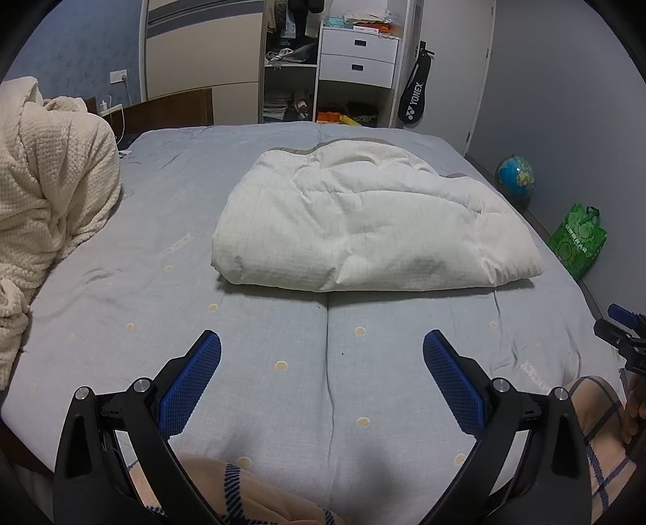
The bed at column 282, row 335 has a depth from the camera of 28.5 cm.
In this photo, of the black racket bag at column 413, row 100 and the folded white quilt at column 363, row 229, the one closer to the camera is the folded white quilt.
From the camera's viewpoint, the closer of pixel column 251, row 77 and pixel column 435, row 358 is pixel column 435, row 358.
Checking pixel column 350, row 84 against pixel column 298, row 412, the farther from the camera turns out to be pixel column 350, row 84.
